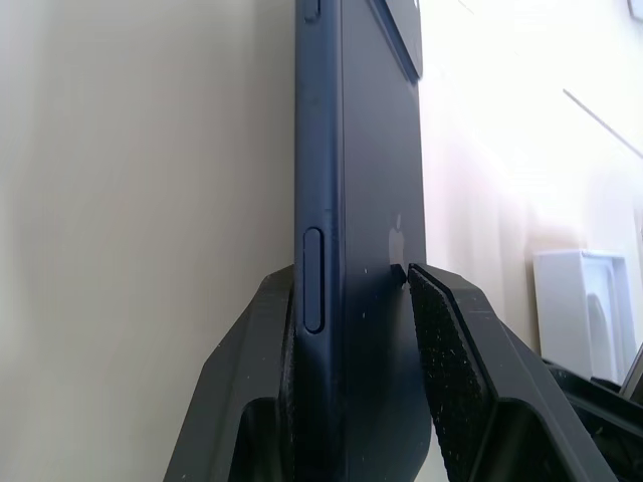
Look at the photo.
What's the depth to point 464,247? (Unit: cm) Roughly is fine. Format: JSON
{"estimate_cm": 19}

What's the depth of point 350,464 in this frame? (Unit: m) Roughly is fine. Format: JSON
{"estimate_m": 0.07}

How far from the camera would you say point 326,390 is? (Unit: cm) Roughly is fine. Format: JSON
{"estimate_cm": 7}

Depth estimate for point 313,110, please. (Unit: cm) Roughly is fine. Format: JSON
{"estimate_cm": 8}

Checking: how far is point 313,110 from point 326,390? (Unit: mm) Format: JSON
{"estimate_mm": 51}

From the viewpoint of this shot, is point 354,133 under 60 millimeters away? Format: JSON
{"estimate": false}

